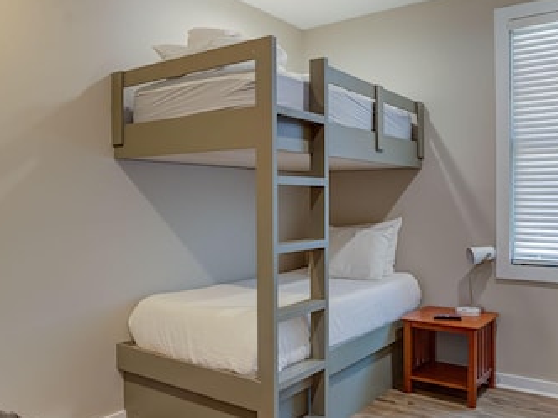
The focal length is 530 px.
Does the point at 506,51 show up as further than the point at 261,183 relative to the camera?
Yes

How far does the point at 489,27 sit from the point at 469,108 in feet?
1.78

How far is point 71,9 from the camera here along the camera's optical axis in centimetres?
267

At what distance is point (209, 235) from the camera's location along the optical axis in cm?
348

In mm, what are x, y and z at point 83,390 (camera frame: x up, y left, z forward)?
(-946, 1027, 2747)

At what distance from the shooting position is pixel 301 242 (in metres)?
2.53

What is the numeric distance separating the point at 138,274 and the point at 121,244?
0.22m

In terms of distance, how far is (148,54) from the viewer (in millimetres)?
3072

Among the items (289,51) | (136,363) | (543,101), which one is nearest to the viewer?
(136,363)

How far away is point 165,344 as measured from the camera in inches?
106

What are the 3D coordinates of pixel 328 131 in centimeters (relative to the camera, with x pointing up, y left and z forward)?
(40, -25, 268)

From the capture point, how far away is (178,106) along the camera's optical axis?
2.62 meters

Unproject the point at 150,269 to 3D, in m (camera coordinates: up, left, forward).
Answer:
(-0.35, 0.76, 3.07)

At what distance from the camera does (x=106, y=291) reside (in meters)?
2.84

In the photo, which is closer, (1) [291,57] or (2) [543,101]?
(2) [543,101]

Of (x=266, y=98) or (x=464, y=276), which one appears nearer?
(x=266, y=98)

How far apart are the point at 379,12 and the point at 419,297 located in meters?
2.14

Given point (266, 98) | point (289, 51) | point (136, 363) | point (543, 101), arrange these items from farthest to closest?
point (289, 51)
point (543, 101)
point (136, 363)
point (266, 98)

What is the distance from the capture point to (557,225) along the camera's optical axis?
3.37 m

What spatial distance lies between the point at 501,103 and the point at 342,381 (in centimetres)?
207

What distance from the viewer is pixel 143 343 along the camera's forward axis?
2823mm

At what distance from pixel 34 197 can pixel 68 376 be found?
3.08 feet

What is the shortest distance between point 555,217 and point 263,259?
2104mm
